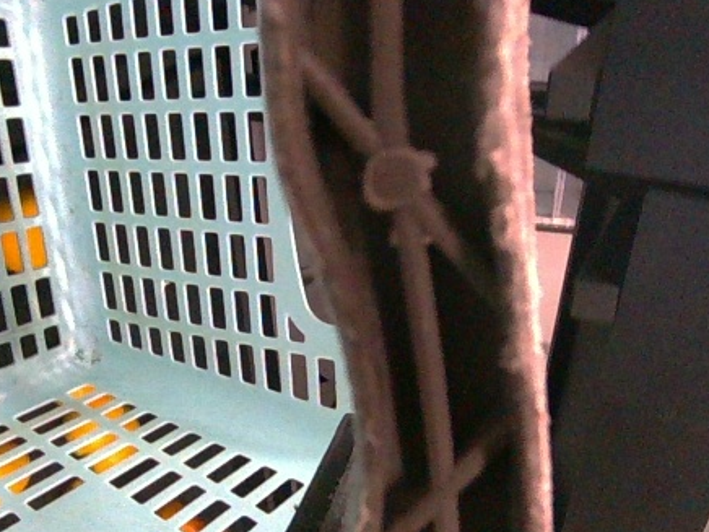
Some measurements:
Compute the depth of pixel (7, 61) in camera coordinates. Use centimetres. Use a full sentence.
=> The distance between the lens and pixel (7, 61) is 30.3 cm.
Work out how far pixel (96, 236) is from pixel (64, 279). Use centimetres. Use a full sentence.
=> The 3D distance between pixel (96, 236) and pixel (64, 279) comes to 3.1 cm.
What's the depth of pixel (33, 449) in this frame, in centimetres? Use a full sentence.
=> The distance from the camera to pixel (33, 449) is 29.3 cm.
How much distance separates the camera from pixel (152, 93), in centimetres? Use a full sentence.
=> Seen from the camera, pixel (152, 93) lies at a depth of 30.2 cm.
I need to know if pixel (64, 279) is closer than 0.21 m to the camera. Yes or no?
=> no
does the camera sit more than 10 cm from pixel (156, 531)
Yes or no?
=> yes
